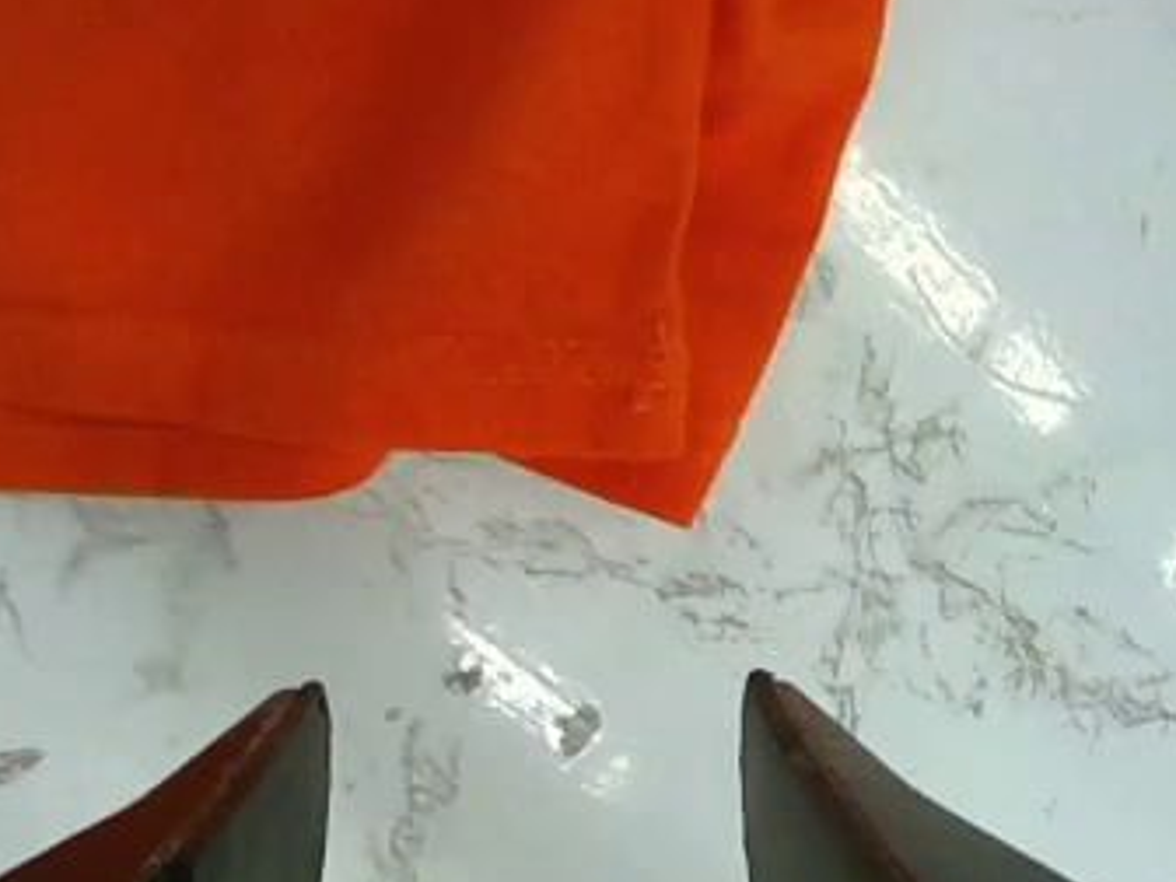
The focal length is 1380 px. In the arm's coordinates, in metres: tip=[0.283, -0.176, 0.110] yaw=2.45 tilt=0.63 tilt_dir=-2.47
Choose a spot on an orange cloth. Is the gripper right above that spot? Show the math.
Orange cloth: at (22, 92)
Spot straight below the gripper: (450, 498)
Offset right in the picture ~ -0.064 m
Offset up in the picture ~ 0.068 m
Picture right, in the arm's axes = (cos(yaw), sin(yaw)) = (cos(2.45), sin(2.45)) = (-0.770, 0.638)
Picture up, in the arm's axes = (-sin(yaw), cos(yaw)) = (-0.638, -0.770)
Move = offset right * picture right + offset up * picture up = -0.064 * (-0.770, 0.638) + 0.068 * (-0.638, -0.770) = (0.006, -0.093) m
Target = tip + move = (0.283, -0.176) + (0.006, -0.093) = (0.289, -0.269) m
Distance to move = sqrt(0.006**2 + (-0.093)**2) = 0.093 m
Lined up (within 0.02 m)? 0.093 >= 0.02, so no
